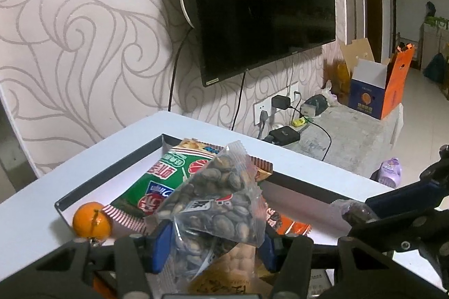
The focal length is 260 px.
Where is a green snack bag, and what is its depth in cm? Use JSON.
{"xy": [141, 199], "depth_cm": 21.4}
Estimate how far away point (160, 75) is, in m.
0.615
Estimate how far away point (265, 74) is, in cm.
89.9
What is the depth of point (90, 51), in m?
0.469
